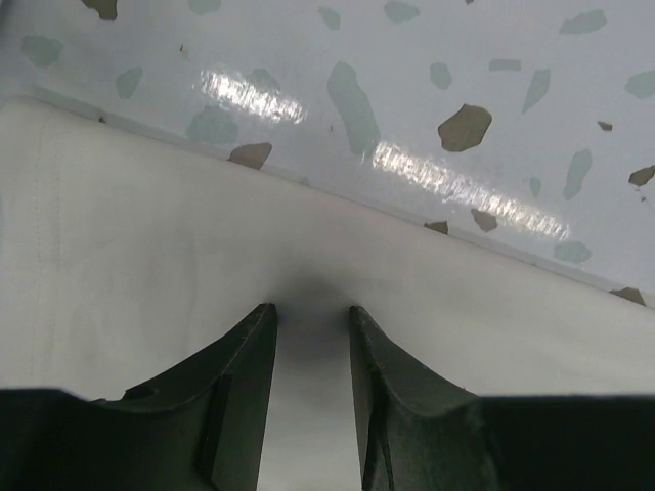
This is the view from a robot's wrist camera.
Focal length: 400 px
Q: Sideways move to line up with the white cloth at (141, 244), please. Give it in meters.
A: Left by 0.062 m
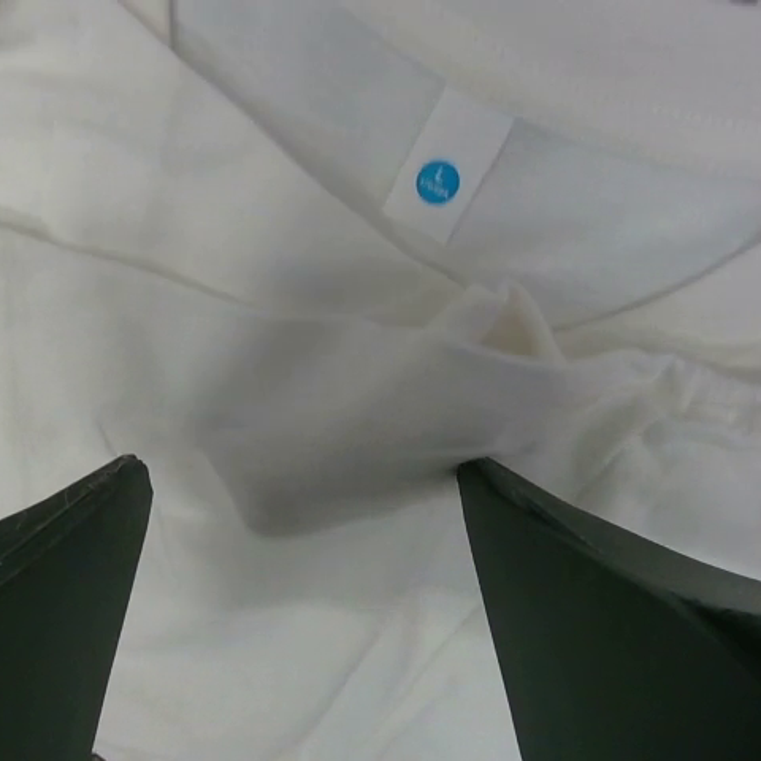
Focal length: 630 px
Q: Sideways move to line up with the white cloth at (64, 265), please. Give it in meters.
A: Left by 0.058 m
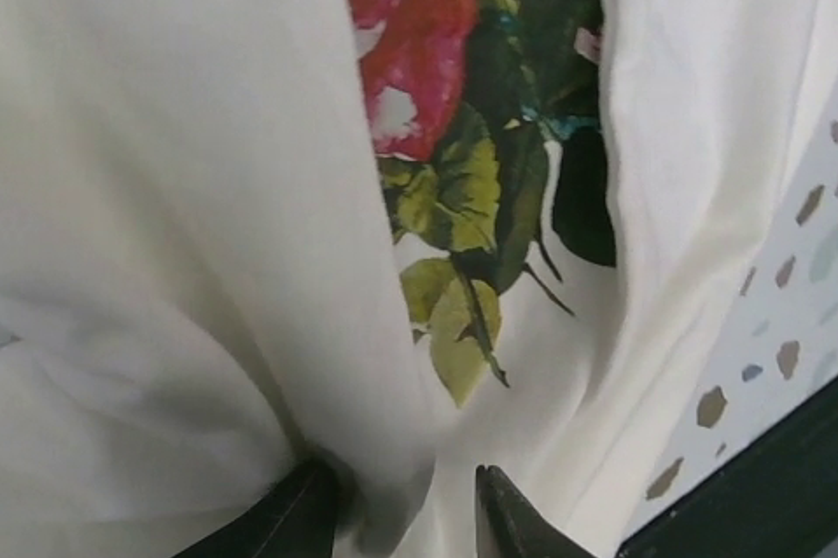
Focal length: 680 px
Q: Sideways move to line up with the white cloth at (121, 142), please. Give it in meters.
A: Left by 0.048 m
